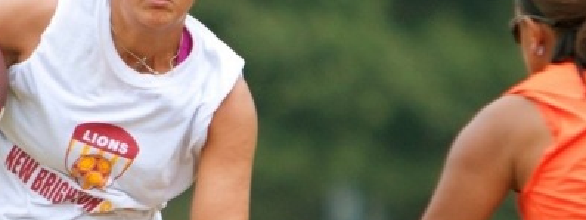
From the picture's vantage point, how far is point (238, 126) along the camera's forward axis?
40.0 ft

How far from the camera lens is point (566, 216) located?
11147mm

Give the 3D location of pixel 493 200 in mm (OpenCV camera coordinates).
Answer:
(468, 210, 11511)

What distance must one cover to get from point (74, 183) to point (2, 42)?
0.39 metres

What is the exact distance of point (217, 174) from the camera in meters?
12.1

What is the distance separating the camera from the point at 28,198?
1215 centimetres

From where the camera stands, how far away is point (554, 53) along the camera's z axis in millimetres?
11609

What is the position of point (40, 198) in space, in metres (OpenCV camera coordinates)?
(-0.62, 0.22, 12.14)

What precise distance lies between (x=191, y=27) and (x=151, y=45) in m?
0.29

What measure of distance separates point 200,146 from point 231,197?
0.25m

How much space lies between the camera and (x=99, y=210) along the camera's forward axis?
39.9 feet

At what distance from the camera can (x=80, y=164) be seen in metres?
12.0

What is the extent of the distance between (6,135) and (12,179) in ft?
0.37

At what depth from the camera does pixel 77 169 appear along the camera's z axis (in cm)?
1205

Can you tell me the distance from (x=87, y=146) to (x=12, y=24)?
358 mm

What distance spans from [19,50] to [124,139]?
36cm

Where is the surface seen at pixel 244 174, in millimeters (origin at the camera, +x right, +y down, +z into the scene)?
(-120, 161, 12179)

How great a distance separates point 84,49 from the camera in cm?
1219
